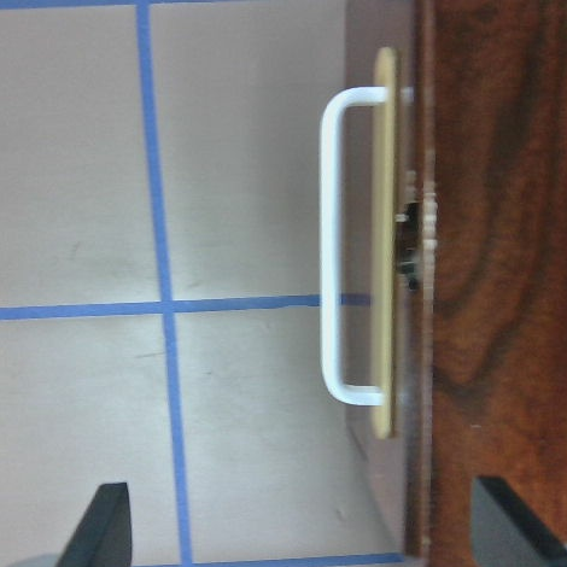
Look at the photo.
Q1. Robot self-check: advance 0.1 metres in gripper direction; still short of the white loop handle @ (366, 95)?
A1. yes

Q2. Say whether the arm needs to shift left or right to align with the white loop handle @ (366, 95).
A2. right

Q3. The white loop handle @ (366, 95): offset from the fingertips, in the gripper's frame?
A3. 0.054 metres right, then 0.154 metres up, then 0.184 metres forward

